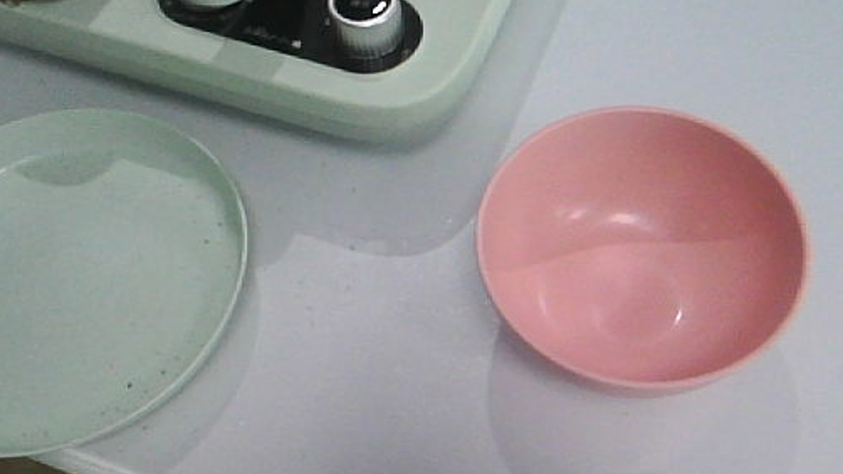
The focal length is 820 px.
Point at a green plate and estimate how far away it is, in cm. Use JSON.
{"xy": [79, 234], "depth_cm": 41.7}
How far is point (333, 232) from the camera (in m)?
0.418
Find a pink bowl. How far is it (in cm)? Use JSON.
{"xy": [644, 252], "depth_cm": 39.0}
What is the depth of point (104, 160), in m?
0.435
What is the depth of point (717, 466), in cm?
36.0
